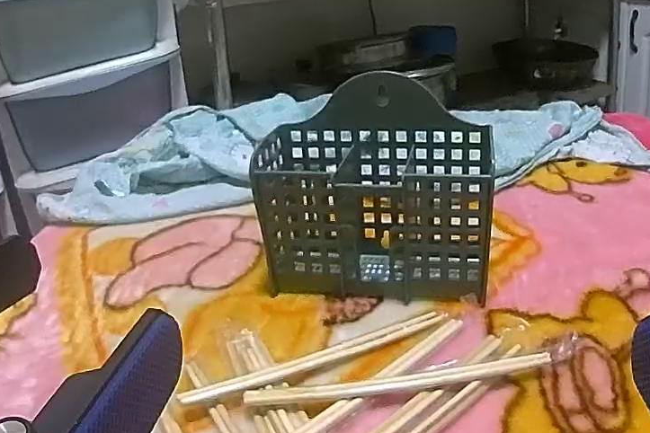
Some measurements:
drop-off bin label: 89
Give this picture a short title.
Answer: Chopsticks and a dark basket
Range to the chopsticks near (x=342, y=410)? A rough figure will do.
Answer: about 30 centimetres
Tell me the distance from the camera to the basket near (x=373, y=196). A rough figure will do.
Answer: about 39 centimetres
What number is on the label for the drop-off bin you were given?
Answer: The drop-off bin label is 89.
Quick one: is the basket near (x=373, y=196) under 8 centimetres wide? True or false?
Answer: false
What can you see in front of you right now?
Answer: A dark plastic basket with square holes stands on a colourful patterned blanket, with several pairs of wooden chopsticks lying in front of it.
